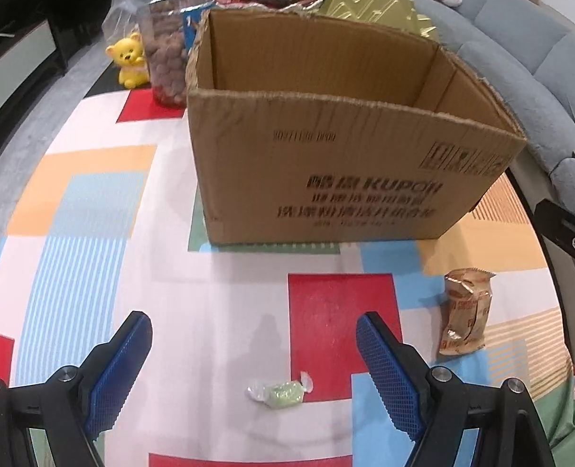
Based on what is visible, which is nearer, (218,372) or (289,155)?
(289,155)

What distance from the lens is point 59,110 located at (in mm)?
945

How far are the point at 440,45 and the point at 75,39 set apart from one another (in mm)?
2189

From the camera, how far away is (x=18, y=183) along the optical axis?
0.72 meters

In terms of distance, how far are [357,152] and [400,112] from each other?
0.04 m

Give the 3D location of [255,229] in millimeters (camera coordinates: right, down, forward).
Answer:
(-25, -3, 225)

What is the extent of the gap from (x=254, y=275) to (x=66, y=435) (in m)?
0.20

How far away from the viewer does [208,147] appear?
144 mm

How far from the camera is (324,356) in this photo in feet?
0.69

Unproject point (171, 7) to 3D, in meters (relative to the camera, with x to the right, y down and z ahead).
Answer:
(-0.141, -0.299, 0.274)

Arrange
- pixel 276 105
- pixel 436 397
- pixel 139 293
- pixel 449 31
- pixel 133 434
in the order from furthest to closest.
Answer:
pixel 449 31, pixel 139 293, pixel 133 434, pixel 276 105, pixel 436 397

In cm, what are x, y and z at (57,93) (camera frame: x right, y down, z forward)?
(-115.7, -74.2, 102.1)

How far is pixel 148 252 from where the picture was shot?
0.24 metres

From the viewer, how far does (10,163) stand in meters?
0.76

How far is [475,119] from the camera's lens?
20.9 centimetres

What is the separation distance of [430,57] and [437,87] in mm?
34

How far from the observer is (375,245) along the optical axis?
0.27 metres

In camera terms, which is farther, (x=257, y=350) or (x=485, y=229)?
(x=485, y=229)

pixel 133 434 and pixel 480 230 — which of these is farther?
pixel 480 230

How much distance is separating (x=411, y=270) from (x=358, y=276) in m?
0.06

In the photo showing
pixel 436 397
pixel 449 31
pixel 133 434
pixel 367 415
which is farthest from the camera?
pixel 449 31

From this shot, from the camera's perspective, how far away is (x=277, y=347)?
0.21 metres

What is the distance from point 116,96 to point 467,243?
0.52 metres
